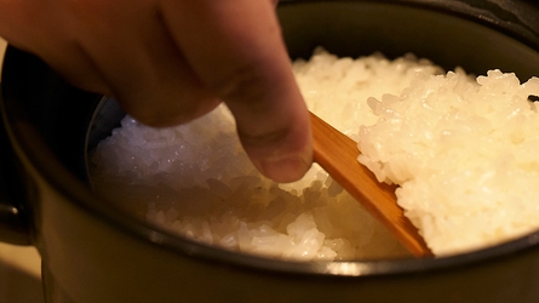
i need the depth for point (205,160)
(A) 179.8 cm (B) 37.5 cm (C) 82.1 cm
B
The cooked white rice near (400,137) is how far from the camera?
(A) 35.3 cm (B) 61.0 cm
A
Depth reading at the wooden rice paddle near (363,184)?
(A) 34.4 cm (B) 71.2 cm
A
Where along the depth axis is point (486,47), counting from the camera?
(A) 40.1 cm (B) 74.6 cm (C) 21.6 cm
A
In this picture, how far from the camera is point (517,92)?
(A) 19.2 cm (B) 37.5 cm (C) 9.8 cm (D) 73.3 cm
B
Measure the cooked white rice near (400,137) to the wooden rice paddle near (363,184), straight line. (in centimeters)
1.8 cm
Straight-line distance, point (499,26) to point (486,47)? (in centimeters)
1.1 cm
